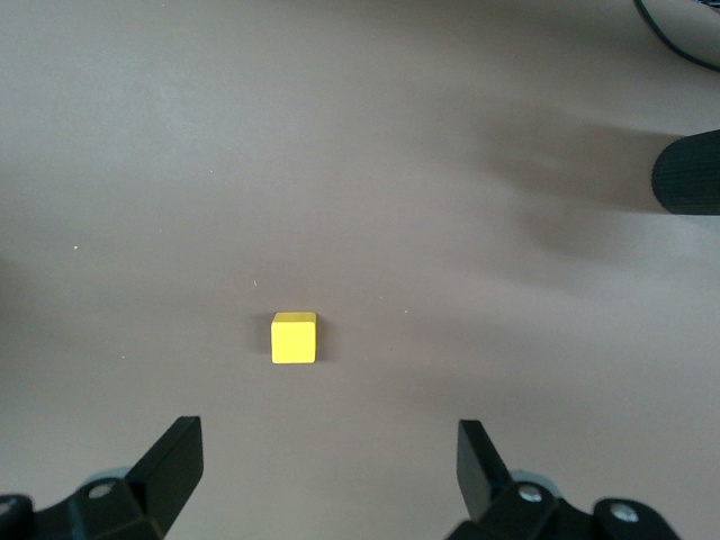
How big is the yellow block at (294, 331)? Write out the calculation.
True span ≈ 6.2 cm
Opposite edges: (294, 312), (294, 363)
Span in the image = 363 - 312 = 51 px
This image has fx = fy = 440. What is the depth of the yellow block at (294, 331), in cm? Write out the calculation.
Depth = focal length · true span / span in the image = 440 · 6.2 / 51 = 53.5 cm
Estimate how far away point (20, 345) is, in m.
0.544
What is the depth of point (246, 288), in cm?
54.2
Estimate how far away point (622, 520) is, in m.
0.093
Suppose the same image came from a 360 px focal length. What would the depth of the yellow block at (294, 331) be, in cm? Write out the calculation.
Depth = focal length · true span / span in the image = 360 · 6.2 / 51 = 43.8 cm
